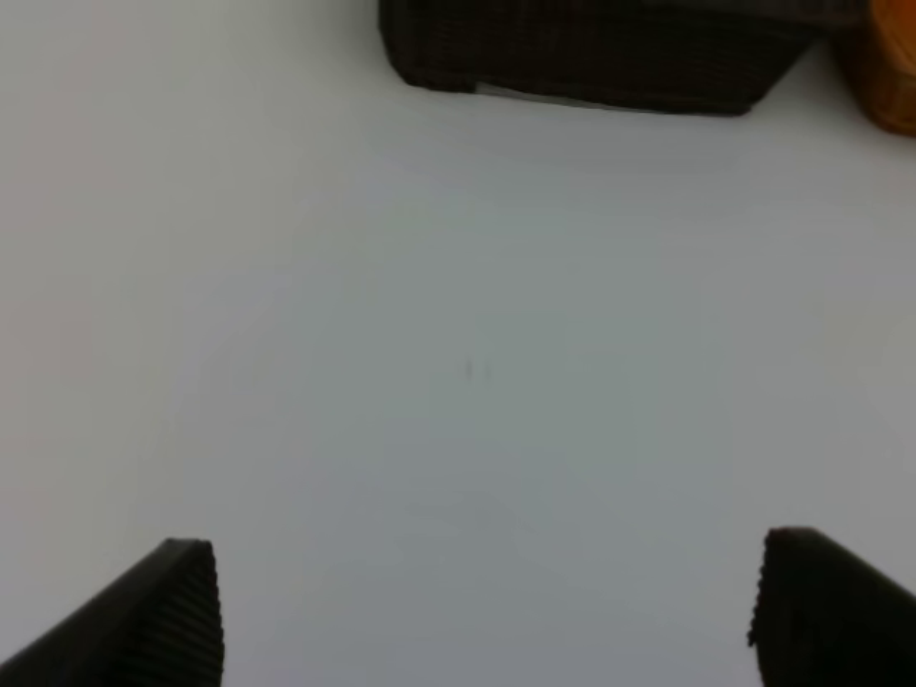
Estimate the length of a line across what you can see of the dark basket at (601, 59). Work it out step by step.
Real size ≈ 23.7 cm
Edges: (388, 57), (799, 57)
Size in the image = 799 - 388 = 411 px
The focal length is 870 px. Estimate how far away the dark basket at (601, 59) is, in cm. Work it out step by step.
Depth = focal length × real size / size in the image = 870 × 23.7 / 411 = 50.2 cm
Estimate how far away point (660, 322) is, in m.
0.47
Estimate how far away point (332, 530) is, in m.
0.38
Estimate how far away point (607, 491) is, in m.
0.41
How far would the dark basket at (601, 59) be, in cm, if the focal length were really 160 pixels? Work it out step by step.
Depth = focal length × real size / size in the image = 160 × 23.7 / 411 = 9.2 cm
